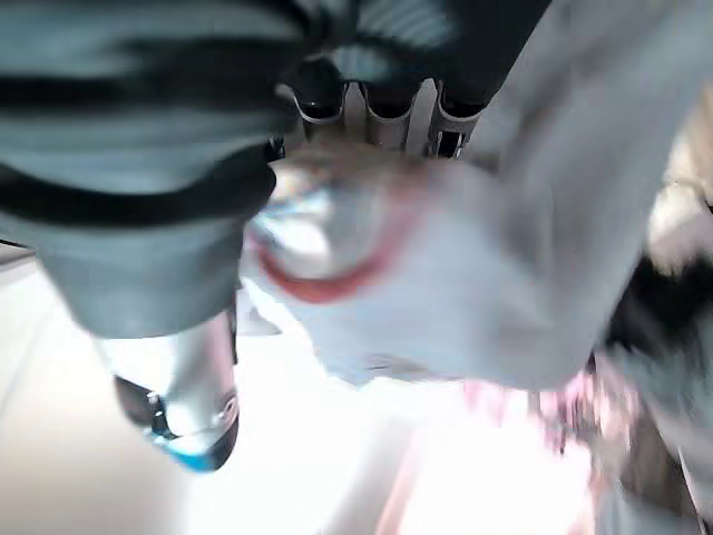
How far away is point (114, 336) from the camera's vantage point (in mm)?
81

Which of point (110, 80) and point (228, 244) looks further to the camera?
point (228, 244)

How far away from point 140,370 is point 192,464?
4.1 cm

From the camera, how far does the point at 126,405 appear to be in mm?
94

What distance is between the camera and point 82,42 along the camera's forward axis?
0.154ft

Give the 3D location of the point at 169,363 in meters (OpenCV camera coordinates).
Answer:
(-0.043, 0.020, 0.090)

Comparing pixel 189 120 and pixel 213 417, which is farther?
pixel 213 417

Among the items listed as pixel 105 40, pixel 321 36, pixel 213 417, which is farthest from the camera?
pixel 213 417

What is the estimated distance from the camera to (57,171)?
0.055 meters

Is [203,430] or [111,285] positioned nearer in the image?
[111,285]

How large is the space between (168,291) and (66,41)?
4.5 centimetres

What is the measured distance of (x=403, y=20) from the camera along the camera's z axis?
85mm

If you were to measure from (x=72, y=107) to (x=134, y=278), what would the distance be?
0.108ft

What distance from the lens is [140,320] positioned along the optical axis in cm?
7.9

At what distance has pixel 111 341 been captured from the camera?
81 millimetres

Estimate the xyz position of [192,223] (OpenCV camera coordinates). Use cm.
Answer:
(-2.7, -1.1, 6.4)

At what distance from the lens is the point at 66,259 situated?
0.064m

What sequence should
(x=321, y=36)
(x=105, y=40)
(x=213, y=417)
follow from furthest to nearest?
(x=213, y=417) → (x=321, y=36) → (x=105, y=40)

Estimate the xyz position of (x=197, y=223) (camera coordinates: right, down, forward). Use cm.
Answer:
(-2.6, -1.1, 6.5)

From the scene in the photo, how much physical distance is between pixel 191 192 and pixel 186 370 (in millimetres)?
51

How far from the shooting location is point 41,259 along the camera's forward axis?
0.064 meters
